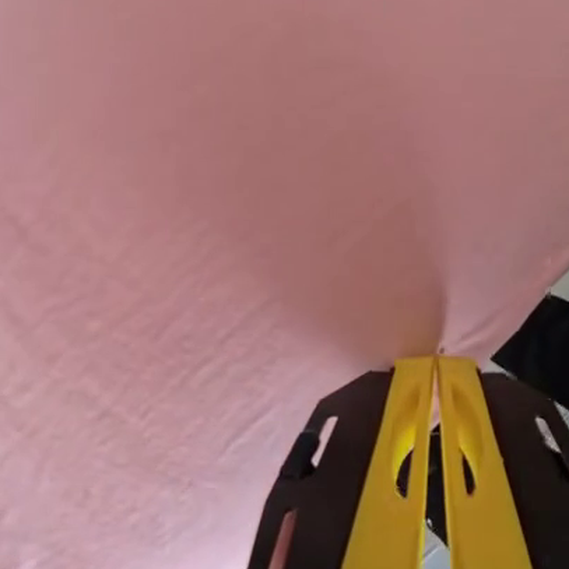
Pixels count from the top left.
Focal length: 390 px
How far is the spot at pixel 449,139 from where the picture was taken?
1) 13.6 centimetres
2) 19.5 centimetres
2
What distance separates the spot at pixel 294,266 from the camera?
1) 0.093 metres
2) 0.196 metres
2
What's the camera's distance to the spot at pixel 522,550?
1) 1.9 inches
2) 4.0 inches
1
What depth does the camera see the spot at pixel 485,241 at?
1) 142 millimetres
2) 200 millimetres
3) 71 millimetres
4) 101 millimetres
2
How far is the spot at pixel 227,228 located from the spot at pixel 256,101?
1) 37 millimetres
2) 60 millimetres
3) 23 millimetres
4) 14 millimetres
2
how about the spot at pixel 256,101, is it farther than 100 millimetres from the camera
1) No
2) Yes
2
